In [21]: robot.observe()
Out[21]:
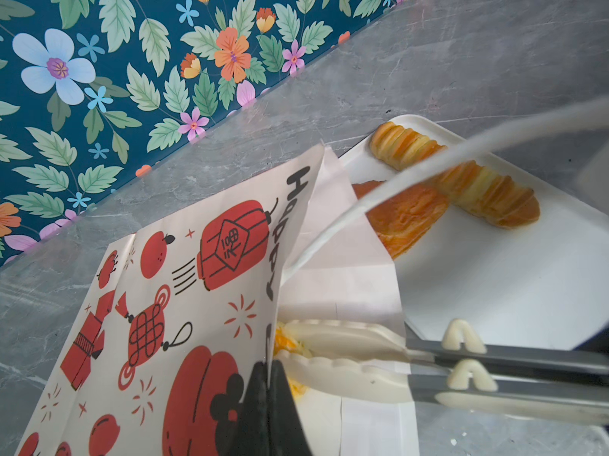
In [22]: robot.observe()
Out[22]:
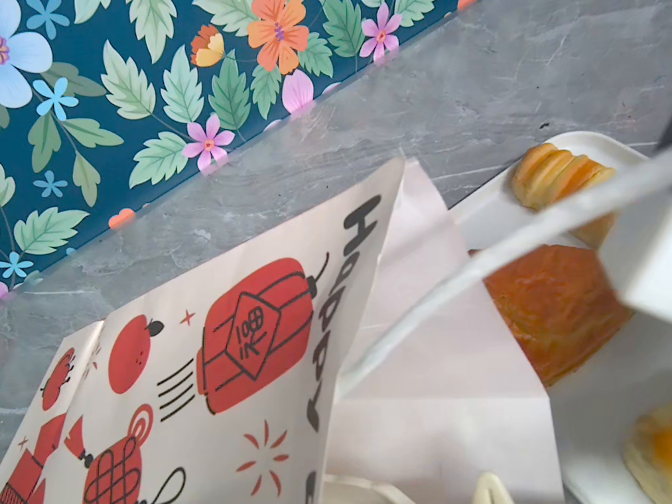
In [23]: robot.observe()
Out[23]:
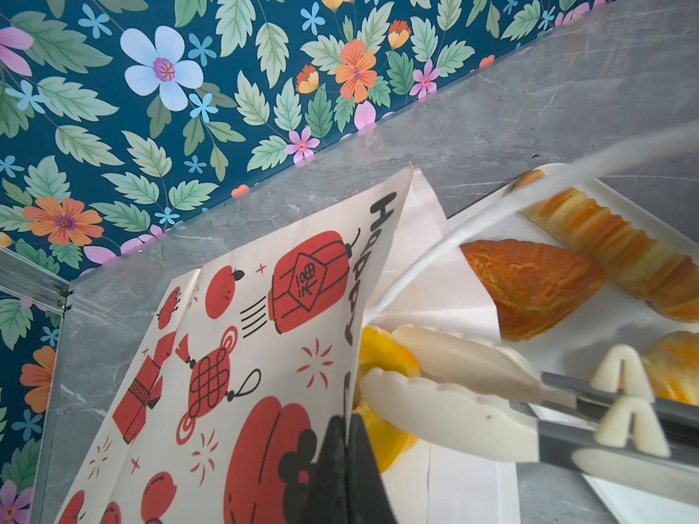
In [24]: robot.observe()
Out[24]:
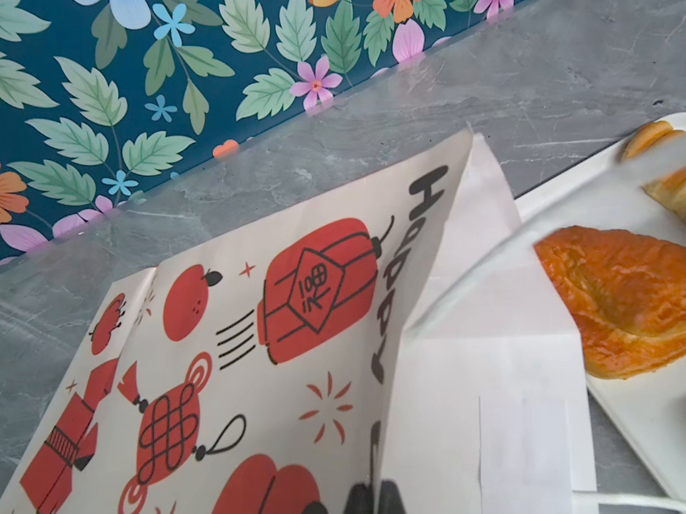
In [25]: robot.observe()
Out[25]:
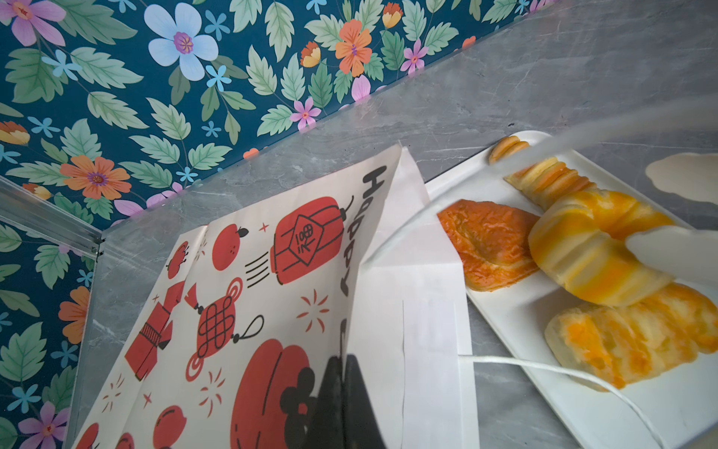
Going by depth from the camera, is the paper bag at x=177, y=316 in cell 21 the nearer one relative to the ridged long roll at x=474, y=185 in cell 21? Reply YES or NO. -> YES.
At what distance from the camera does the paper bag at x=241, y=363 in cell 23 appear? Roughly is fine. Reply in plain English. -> The paper bag at x=241, y=363 in cell 23 has a depth from the camera of 16 cm.
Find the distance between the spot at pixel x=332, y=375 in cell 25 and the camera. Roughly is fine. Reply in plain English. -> The camera sees the spot at pixel x=332, y=375 in cell 25 at a depth of 8 cm.
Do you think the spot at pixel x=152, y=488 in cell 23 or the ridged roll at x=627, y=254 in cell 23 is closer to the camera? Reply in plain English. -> Measured from the camera, the closer of the spot at pixel x=152, y=488 in cell 23 and the ridged roll at x=627, y=254 in cell 23 is the spot at pixel x=152, y=488 in cell 23.
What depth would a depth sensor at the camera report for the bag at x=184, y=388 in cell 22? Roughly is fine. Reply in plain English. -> The bag at x=184, y=388 in cell 22 lies at roughly 17 cm from the camera.
